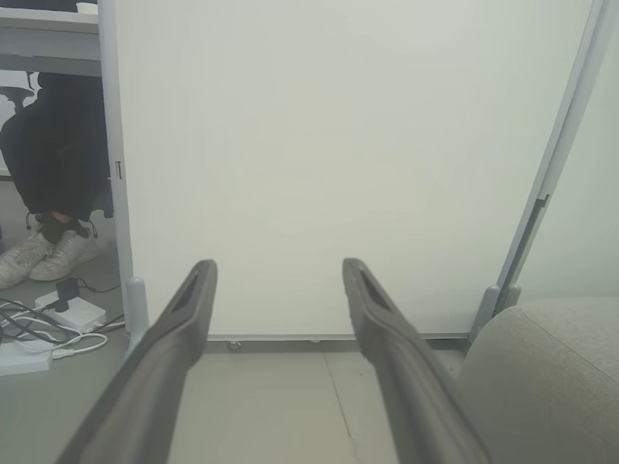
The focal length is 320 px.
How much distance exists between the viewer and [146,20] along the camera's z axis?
52.8 centimetres

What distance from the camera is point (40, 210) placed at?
42.20 inches

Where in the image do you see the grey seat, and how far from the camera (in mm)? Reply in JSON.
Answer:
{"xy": [569, 361], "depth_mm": 481}

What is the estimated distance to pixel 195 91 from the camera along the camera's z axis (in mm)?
585

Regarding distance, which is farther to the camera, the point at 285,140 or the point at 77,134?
the point at 77,134

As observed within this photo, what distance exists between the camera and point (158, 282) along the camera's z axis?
27.71 inches

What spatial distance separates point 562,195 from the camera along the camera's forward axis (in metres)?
0.85

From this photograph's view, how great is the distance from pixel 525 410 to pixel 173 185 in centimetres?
75.6

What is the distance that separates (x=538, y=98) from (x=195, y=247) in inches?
33.20

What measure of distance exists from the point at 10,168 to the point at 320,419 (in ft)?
4.28

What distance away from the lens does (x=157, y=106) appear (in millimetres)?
579

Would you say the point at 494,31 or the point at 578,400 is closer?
the point at 578,400

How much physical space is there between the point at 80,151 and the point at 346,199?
3.170 feet

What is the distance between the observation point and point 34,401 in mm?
606

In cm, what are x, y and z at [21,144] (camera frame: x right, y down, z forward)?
(-98.3, -30.5, 98.5)

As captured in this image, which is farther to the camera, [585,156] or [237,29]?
[585,156]

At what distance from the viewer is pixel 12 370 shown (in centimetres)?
65.8

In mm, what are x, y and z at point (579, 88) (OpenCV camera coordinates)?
(619, -330, 748)
